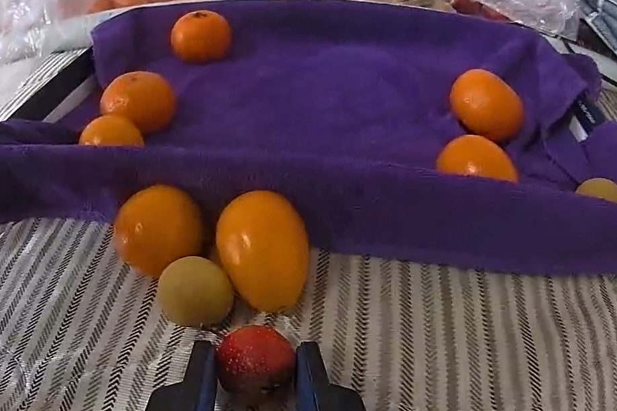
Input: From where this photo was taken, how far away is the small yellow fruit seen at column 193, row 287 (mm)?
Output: about 134 mm
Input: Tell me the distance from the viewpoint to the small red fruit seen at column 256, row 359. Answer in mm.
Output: about 113 mm
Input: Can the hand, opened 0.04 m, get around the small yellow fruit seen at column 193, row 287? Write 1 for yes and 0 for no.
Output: 1
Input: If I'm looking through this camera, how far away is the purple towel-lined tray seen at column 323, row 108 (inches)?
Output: about 9 in
